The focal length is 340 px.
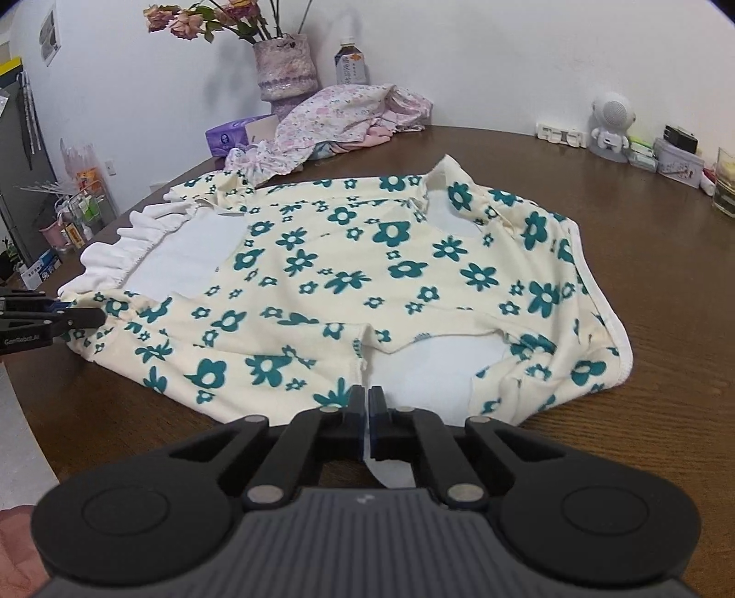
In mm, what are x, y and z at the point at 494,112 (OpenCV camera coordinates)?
(260, -409, 586)

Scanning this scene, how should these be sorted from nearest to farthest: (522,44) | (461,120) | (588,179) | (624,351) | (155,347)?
(624,351) < (155,347) < (588,179) < (522,44) < (461,120)

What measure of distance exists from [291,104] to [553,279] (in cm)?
68.3

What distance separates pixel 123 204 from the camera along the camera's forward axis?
1404 mm

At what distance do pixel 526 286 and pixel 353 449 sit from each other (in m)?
0.186

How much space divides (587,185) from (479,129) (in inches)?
12.50

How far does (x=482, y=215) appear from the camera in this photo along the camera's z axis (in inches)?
11.29

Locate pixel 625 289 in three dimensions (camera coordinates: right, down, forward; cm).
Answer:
(21.2, -1.8, 22.3)

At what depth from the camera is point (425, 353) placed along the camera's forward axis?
20.0cm

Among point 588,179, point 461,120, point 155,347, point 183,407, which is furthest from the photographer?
point 461,120

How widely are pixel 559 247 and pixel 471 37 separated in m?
0.570

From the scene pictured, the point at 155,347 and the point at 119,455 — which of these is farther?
the point at 155,347

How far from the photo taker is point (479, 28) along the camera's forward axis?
1.548 feet

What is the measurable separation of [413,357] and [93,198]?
1.931 metres

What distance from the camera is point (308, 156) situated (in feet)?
1.557

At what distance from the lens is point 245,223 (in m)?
0.359

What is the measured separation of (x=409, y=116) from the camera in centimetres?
58.8

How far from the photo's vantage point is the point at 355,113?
54.7cm

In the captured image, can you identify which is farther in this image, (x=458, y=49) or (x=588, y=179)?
(x=458, y=49)

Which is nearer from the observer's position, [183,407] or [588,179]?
[183,407]

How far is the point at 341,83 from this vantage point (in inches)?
23.63

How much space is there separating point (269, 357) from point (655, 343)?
0.877 ft

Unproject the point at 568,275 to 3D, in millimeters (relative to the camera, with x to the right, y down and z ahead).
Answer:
(126, -22, 189)
